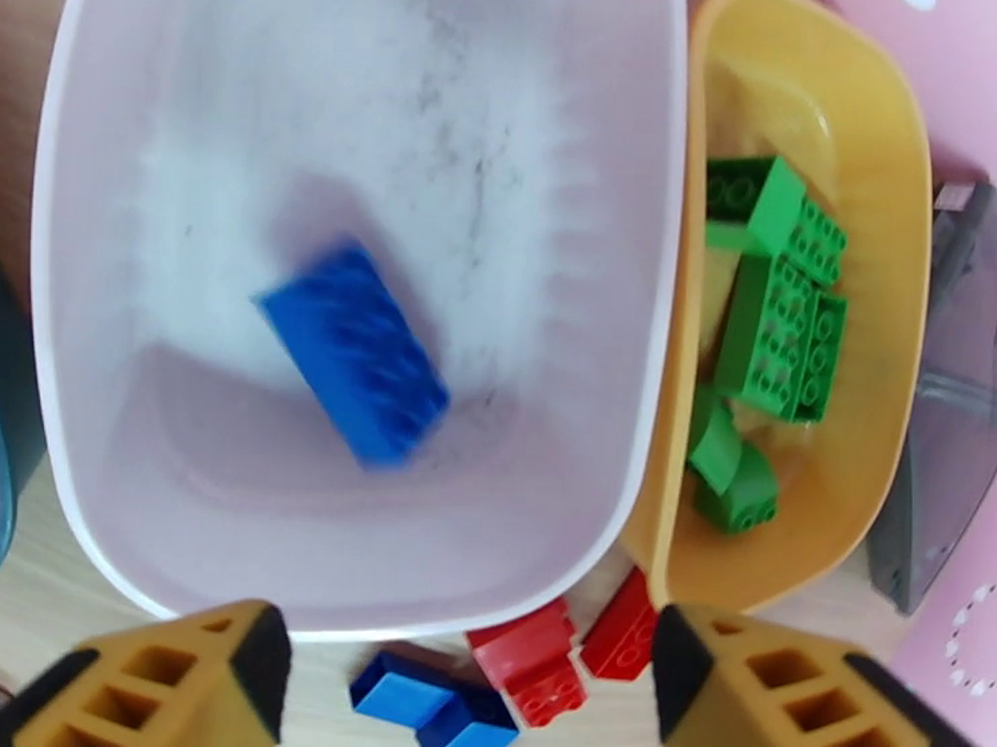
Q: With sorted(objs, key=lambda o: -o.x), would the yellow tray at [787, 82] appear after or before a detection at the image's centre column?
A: Before.
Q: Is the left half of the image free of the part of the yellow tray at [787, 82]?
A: Yes.
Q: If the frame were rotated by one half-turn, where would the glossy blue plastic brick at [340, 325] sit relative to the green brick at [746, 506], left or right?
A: Right.
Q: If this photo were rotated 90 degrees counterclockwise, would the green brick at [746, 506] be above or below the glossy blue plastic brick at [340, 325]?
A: Above.
